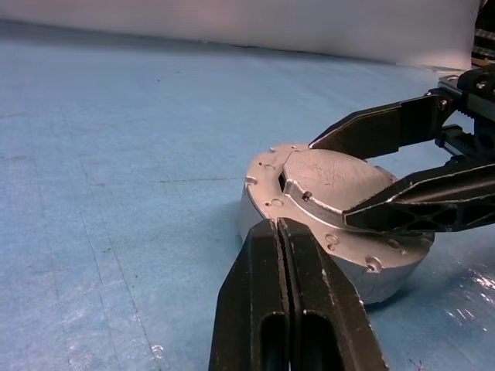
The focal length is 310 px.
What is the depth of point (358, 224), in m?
0.125
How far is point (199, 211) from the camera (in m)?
0.177
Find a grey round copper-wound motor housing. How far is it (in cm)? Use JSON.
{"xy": [299, 183], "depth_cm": 13.7}
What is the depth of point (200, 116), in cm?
28.6
